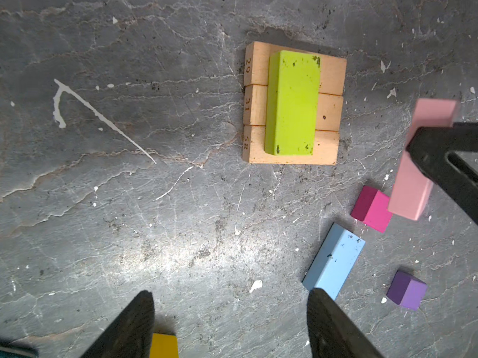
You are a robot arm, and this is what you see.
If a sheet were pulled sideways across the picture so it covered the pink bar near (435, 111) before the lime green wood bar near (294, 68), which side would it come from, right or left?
right

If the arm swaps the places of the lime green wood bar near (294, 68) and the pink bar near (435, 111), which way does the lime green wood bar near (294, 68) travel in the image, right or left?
right

